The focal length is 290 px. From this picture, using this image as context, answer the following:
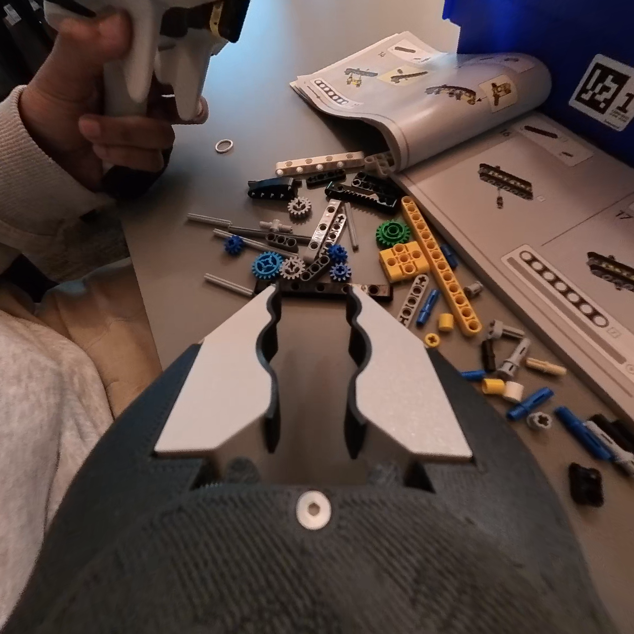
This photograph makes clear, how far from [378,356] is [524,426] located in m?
0.103

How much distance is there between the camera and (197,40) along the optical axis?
167mm

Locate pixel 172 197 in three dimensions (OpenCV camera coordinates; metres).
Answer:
(-0.123, -0.101, 0.240)

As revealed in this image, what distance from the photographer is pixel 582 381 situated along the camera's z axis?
144mm

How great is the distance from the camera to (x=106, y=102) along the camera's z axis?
19.3cm

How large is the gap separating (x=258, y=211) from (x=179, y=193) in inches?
3.03

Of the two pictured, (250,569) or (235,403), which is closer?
(250,569)

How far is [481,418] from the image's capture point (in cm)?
7.1

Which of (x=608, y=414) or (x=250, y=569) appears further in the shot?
(x=608, y=414)

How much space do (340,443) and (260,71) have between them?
0.369 m

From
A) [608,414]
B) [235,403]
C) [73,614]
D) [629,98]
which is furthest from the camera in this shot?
[629,98]

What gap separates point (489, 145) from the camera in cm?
20.5

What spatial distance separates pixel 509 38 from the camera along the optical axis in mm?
208

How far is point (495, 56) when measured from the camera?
0.215m

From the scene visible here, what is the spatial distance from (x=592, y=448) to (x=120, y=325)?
1.000ft

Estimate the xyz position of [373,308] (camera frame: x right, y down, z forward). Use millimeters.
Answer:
(22, -4, 113)

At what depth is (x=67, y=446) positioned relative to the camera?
0.526 feet

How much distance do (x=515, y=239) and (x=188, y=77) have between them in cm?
22.8

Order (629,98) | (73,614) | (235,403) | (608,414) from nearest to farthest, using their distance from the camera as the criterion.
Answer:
(73,614) < (235,403) < (608,414) < (629,98)

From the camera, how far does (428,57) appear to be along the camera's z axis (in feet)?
0.855

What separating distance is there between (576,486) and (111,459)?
0.562ft

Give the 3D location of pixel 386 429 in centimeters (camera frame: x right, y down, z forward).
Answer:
(1.6, 2.6, 6.8)

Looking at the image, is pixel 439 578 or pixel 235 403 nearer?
pixel 439 578
